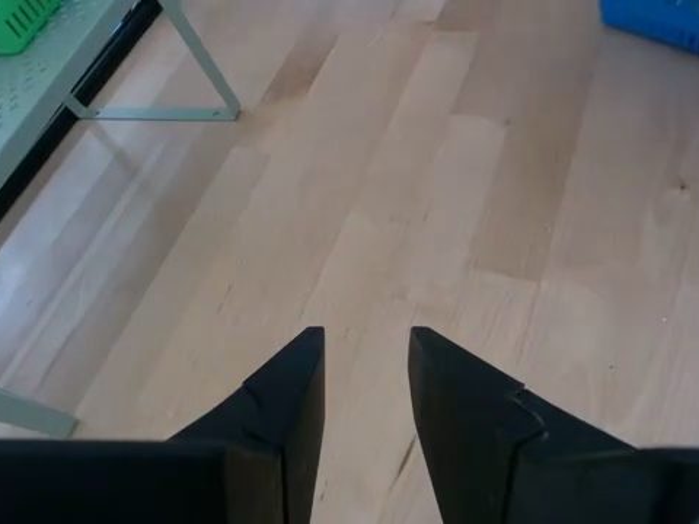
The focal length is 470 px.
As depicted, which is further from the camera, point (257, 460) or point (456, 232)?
point (456, 232)

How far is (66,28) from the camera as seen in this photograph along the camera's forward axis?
305mm

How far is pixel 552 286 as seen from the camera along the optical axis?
11.50 inches

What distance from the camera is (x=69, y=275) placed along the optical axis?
40.7cm

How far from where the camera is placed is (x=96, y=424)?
32.5 cm

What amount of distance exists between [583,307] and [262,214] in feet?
0.784

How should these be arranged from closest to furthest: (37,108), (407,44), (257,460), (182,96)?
(257,460), (37,108), (407,44), (182,96)

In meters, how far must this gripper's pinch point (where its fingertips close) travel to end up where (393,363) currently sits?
0.189

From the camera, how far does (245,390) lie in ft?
0.236

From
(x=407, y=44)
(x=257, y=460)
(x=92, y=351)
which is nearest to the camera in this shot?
(x=257, y=460)

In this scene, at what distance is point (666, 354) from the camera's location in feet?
0.847

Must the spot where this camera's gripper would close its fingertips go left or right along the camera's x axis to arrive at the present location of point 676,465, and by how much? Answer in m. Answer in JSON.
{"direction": "right", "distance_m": 0.021}

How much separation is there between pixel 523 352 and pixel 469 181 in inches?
5.17

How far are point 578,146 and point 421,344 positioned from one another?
297 millimetres

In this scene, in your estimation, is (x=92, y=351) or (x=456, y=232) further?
(x=92, y=351)

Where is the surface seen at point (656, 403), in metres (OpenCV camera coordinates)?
(0.156, 0.073, 0.248)

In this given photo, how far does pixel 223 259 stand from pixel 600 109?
0.986 feet

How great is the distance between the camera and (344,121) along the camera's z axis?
411 millimetres

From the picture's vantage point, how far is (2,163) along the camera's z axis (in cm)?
25.4

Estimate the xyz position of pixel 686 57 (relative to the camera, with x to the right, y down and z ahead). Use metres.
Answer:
(0.241, -0.147, 0.352)

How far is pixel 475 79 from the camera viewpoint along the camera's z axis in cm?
39.5

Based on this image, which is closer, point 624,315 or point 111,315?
point 624,315

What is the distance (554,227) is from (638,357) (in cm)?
9.2

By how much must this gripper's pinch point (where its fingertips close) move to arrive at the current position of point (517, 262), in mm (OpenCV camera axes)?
(103, -20, 196)

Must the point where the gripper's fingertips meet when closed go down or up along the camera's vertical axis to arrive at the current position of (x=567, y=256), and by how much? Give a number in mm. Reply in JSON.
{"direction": "up", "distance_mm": 23}

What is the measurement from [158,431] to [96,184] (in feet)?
0.907

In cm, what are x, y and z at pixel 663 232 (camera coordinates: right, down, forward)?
(18.7, -1.8, 29.2)
